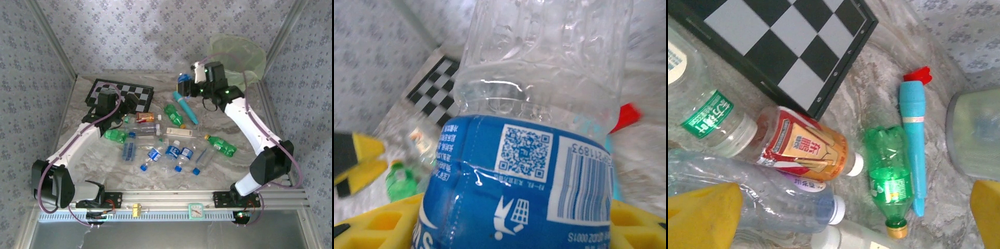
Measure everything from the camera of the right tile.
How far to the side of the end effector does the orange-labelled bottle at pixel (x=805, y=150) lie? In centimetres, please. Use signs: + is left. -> 4.7
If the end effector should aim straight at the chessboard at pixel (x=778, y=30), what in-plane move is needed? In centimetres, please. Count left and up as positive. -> 7.6, 4.2
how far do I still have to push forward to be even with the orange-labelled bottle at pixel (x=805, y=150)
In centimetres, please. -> 11.2
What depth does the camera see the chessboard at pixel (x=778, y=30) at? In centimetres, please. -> 22.9
